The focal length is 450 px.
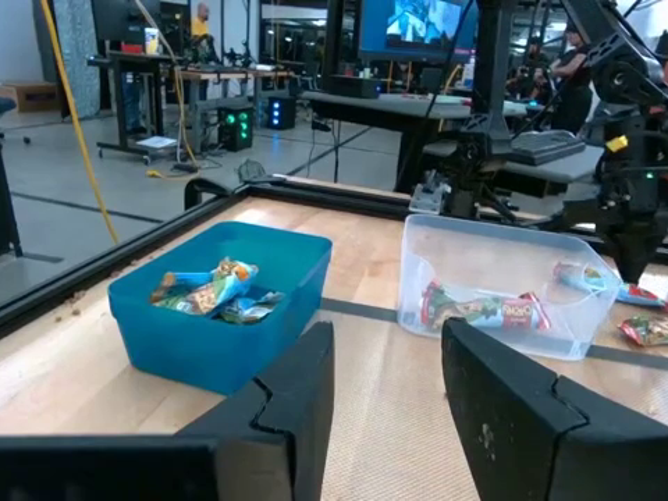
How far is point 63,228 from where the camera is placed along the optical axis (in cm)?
262.9

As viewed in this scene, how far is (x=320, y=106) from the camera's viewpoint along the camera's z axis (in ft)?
4.200

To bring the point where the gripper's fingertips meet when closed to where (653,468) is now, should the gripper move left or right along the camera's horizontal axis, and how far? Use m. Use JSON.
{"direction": "right", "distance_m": 0.019}

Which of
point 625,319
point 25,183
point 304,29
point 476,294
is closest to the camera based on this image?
point 476,294

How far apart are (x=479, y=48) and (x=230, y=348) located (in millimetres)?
572

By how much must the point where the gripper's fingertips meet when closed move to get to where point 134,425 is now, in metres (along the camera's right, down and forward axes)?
(-0.144, 0.095, 0.187)

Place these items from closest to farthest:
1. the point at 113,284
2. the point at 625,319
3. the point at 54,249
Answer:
the point at 113,284 < the point at 625,319 < the point at 54,249

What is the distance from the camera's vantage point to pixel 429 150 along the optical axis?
105.8 centimetres

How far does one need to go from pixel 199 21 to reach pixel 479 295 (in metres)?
4.267

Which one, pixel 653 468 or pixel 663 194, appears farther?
pixel 663 194

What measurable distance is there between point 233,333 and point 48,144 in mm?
5022

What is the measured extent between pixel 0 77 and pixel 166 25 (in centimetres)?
227.5

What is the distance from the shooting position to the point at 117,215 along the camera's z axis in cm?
290.4

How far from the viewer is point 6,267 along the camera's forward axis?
7.057 feet

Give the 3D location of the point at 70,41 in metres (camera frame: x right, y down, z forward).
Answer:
(-2.196, -1.744, 3.781)

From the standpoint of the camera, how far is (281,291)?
0.465 meters

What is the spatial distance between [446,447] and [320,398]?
256 mm

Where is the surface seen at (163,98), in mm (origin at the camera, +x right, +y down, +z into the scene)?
(-1462, -1307, 3895)

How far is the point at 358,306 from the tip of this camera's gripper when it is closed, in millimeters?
361

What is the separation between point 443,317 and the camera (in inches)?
16.54

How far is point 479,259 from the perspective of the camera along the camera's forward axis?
20.71 inches

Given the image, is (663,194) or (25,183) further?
(25,183)

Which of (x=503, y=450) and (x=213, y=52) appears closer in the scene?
(x=503, y=450)

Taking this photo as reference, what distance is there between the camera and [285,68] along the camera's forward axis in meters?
4.423

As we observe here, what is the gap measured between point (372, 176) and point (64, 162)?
2.643 metres

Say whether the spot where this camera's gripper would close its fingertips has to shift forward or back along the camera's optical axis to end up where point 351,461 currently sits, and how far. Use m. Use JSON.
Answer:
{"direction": "forward", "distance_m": 0.175}

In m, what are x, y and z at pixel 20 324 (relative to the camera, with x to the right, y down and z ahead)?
(-0.265, 0.063, 0.381)
